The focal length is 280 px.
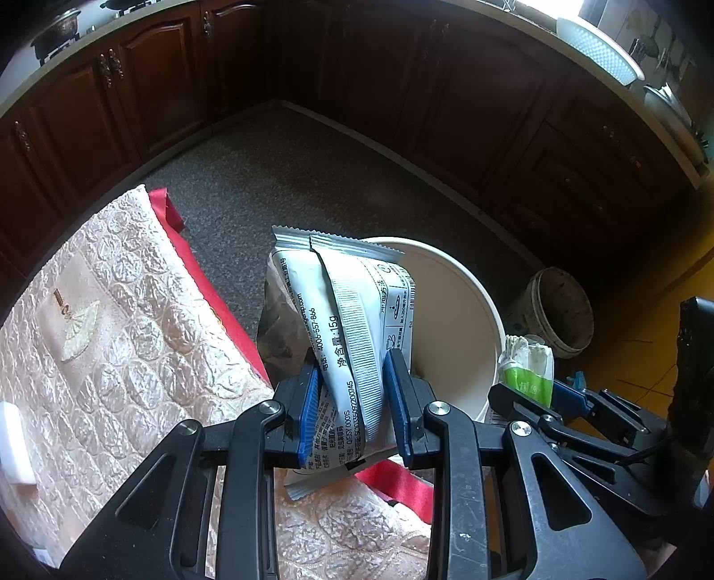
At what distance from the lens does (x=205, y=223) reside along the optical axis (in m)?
0.859

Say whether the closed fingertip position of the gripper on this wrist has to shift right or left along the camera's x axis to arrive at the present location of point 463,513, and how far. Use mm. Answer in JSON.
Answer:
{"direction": "right", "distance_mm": 24}

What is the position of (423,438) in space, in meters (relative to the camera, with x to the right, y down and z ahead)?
(0.020, 0.041, 0.069)

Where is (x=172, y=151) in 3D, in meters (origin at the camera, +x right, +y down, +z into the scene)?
(-0.836, -0.665, 0.955)

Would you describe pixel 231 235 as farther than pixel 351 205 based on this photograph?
No

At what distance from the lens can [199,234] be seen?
2.747ft

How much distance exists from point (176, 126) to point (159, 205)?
1.024m

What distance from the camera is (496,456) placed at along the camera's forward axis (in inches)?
2.46

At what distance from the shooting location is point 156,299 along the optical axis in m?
0.175

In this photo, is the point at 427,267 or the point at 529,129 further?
the point at 529,129

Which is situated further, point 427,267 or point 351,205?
point 351,205

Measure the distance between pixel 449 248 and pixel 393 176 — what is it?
0.387 meters

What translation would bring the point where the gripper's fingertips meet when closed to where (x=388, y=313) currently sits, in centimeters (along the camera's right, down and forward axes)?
(1.6, -2.6, -1.1)

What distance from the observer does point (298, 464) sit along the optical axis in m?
0.064

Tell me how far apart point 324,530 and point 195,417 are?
10.1cm

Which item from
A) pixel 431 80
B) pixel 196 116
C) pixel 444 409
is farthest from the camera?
pixel 196 116

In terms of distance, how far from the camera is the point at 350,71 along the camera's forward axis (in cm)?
84.6

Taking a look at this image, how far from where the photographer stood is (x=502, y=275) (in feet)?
2.904

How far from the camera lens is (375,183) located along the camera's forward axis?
1014mm

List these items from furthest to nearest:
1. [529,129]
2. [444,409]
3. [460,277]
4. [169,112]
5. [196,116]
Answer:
[196,116], [169,112], [529,129], [460,277], [444,409]

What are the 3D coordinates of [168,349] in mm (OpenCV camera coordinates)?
(-130, 39, 160)

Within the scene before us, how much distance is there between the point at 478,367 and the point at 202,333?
320mm

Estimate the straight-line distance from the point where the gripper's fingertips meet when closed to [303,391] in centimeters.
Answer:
4.8

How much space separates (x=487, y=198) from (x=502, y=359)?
36.50 inches

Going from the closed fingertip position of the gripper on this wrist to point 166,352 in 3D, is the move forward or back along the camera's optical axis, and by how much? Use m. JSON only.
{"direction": "forward", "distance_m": 0.029}

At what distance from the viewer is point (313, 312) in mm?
102

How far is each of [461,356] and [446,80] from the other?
0.847 m
